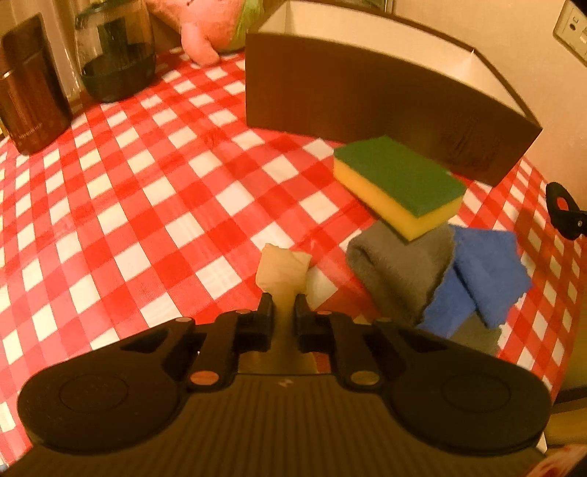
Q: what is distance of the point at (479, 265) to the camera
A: Its depth is about 19.9 cm.
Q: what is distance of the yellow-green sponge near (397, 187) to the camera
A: Its depth is about 19.8 cm.
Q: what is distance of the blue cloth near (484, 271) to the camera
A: Its depth is about 19.7 cm.
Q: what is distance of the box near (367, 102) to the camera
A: Its depth is about 24.0 cm.
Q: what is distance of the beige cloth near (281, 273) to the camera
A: Its depth is about 15.7 cm.
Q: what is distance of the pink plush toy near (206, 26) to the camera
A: Its depth is about 31.8 cm.
